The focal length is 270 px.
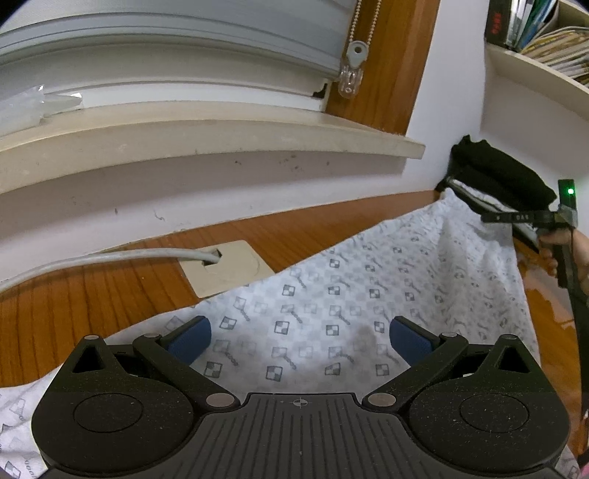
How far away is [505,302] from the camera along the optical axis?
0.24 meters

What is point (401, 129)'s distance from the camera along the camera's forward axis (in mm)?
384

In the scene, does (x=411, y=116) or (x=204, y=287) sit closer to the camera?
(x=204, y=287)

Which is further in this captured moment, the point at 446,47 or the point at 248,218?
the point at 446,47

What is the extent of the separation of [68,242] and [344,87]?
390mm

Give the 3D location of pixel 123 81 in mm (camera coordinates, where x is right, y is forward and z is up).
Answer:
(-182, 197, 170)

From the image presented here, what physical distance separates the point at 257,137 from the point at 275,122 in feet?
0.07

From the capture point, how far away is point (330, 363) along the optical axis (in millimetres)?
152

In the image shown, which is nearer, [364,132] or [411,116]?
[364,132]

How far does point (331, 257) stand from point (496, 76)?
94.9 cm

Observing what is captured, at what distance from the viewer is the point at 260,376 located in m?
0.14

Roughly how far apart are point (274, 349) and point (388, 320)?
8.8 centimetres

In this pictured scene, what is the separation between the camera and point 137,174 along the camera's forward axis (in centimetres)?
18.9

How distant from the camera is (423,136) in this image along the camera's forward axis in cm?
48.1

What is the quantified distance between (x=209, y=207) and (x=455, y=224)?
39.8cm

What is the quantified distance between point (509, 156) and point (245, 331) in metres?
0.85

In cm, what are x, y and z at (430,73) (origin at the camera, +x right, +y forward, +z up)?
(23.0, 38.4, 31.6)

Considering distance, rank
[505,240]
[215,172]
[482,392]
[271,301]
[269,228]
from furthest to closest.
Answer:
[505,240] → [269,228] → [215,172] → [271,301] → [482,392]

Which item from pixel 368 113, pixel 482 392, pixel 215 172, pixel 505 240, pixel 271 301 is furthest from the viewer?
pixel 505 240

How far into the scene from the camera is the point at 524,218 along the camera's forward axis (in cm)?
32.4

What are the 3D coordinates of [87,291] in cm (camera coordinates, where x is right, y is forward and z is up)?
(-15.7, 15.5, -3.1)

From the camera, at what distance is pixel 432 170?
592 mm

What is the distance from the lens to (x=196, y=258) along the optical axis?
0.21 m
